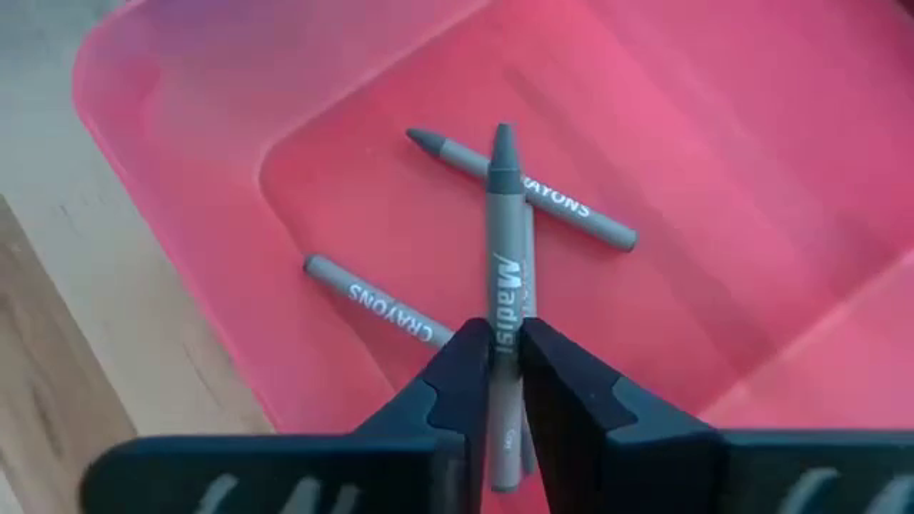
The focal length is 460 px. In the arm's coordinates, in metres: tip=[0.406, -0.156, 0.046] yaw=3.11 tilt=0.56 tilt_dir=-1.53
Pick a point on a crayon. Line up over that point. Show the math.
Crayon: pixel (499, 271)
Going straight down, the gripper lands at: (503, 341)
Gap right in the image: about -0.002 m
Gap up in the image: about 0.014 m
Image right, in the arm's axes = (cos(yaw), sin(yaw)) = (cos(3.11), sin(3.11)) = (-1.000, 0.032)
Image up, in the arm's axes = (-sin(yaw), cos(yaw)) = (-0.032, -1.000)
Move = gap right * image right + gap up * image up = -0.002 * (-1.000, 0.032) + 0.014 * (-0.032, -1.000) = (0.002, -0.014) m
Target = tip + move = (0.406, -0.156) + (0.002, -0.014) = (0.408, -0.170) m
Length of the move = sqrt(0.002^2 + (-0.014)^2) = 0.014 m
Lined up before moving (within 0.02 m)? 0.014 < 0.02, so yes
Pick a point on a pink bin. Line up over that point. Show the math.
Pink bin: pixel (170, 129)
Going straight down, the gripper lands at: (503, 341)
Gap right in the image: about -0.121 m
Gap up in the image: about 0.077 m
Image right, in the arm's axes = (cos(yaw), sin(yaw)) = (cos(3.11), sin(3.11)) = (-1.000, 0.032)
Image up, in the arm's axes = (-sin(yaw), cos(yaw)) = (-0.032, -1.000)
Move = gap right * image right + gap up * image up = -0.121 * (-1.000, 0.032) + 0.077 * (-0.032, -1.000) = (0.119, -0.081) m
Target = tip + move = (0.406, -0.156) + (0.119, -0.081) = (0.525, -0.237) m
Length of the move = sqrt(0.119^2 + (-0.081)^2) = 0.144 m
Lined up before moving (within 0.02 m)? 0.144 >= 0.02, so no
